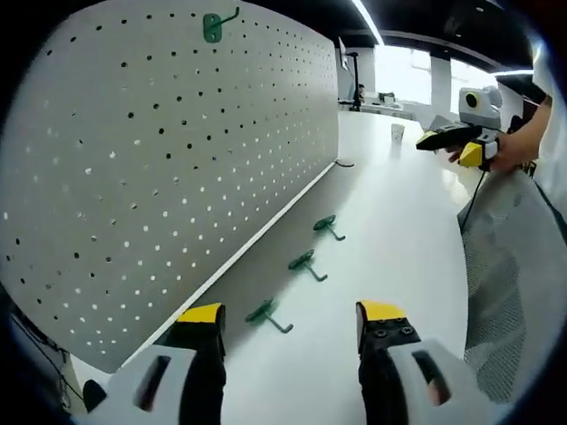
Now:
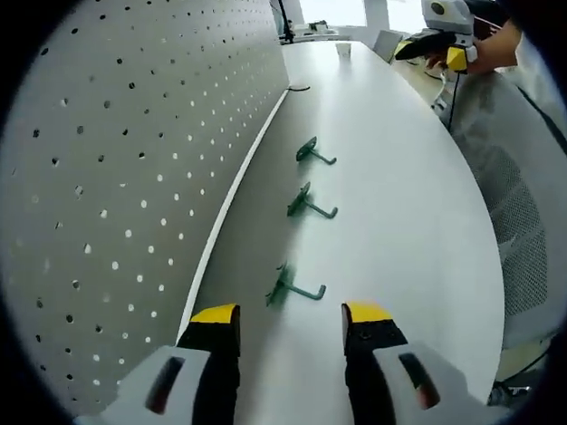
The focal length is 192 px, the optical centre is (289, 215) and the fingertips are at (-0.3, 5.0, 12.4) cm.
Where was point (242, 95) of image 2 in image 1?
[289, 151]
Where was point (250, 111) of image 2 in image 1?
[290, 168]
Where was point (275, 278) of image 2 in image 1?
[260, 305]
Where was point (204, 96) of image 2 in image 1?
[254, 140]
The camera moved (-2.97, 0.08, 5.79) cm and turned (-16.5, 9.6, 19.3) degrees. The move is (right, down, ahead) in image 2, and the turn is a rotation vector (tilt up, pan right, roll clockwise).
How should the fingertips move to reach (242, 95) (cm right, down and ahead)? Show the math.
Same point in image 1: (289, 151)
Lens distortion: too large to triangulate
Depth by eye ≈ 23.0 cm
Right of the camera ≈ -6.7 cm
Down from the camera ≈ -17.2 cm
Offset = (right, down, depth) - fingertips = (-6.7, -17.2, 23.0) - (-0.3, 5.0, 12.4) = (-6.4, -22.2, 10.6) cm
Between the fingers? no
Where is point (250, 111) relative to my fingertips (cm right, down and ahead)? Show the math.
Same point in image 1: (290, 168)
Lens distortion: too large to triangulate
Depth by eye ≈ 25.8 cm
Right of the camera ≈ -5.9 cm
Down from the camera ≈ -16.0 cm
Offset = (right, down, depth) - fingertips = (-5.9, -16.0, 25.8) - (-0.3, 5.0, 12.4) = (-5.6, -21.0, 13.4) cm
Between the fingers? no
